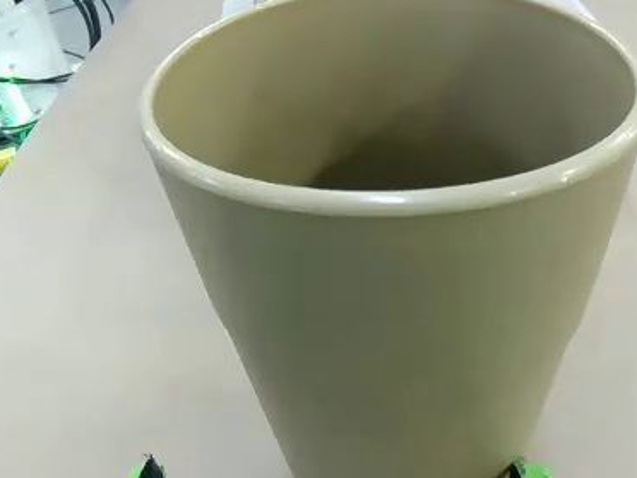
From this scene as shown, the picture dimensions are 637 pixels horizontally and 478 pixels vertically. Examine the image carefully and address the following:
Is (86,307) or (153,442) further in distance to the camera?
(86,307)

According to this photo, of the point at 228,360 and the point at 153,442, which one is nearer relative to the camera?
the point at 153,442

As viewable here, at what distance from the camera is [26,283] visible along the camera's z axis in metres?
0.318

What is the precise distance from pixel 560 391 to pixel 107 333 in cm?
20.4

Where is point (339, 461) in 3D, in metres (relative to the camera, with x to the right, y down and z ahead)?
(0.004, 0.045, 0.120)

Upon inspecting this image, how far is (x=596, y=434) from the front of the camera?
0.692 feet

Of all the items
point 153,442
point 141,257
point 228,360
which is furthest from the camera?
point 141,257

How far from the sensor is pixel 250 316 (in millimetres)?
94

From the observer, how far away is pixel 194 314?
28.4cm

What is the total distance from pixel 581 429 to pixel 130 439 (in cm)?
17.7

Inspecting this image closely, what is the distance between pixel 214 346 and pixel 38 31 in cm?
65.8

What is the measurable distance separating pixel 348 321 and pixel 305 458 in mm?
63

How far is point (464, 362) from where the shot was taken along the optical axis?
0.090m

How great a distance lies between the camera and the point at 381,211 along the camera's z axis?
0.068 metres

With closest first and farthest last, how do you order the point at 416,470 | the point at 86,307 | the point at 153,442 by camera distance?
the point at 416,470, the point at 153,442, the point at 86,307

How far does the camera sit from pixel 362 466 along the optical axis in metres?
0.118

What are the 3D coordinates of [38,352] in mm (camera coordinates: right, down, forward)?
(-136, 52, 277)

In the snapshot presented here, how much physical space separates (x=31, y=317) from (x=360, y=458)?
0.239 metres

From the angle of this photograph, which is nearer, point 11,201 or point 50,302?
point 50,302

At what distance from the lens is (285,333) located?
9.1cm

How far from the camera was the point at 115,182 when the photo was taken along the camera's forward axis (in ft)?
1.255

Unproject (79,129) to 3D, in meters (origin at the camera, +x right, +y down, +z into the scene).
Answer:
(-0.182, -0.086, 0.449)
